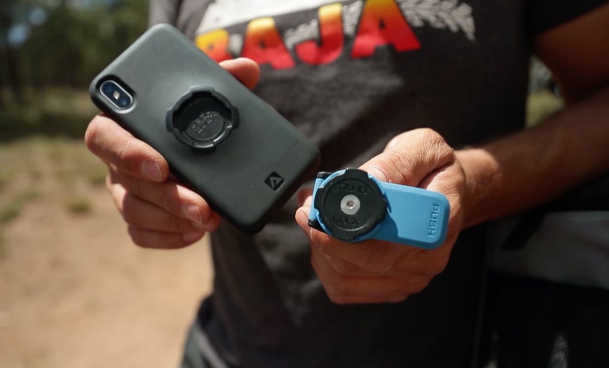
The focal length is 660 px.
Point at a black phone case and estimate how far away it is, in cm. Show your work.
Location: (235, 156)
Edges: (122, 54), (289, 196)
Apparent size = √((289 - 122)² + (196 - 54)²) = 219 px
True size ≈ 14.0 cm
Distance = focal length · true size / apparent size = 660 · 14.0 / 219 = 42.2 cm
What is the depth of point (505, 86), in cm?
46.4
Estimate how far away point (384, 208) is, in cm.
34.4
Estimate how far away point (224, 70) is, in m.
0.43
